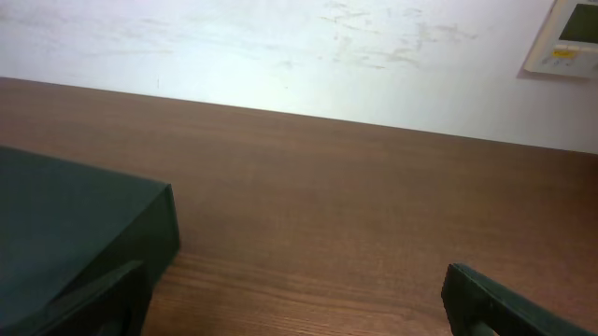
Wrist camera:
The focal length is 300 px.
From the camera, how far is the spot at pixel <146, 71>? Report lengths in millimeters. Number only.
612
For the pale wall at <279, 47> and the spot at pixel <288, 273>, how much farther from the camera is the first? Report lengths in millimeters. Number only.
269
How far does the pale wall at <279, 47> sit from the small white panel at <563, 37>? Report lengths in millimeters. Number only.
482
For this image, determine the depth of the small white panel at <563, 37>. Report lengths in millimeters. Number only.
503
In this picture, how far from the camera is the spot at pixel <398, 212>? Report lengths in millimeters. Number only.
394
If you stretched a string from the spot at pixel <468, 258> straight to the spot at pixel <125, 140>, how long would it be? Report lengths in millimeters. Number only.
507
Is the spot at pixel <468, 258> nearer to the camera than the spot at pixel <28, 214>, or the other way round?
spot at pixel <28, 214>
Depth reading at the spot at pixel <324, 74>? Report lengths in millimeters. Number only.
585
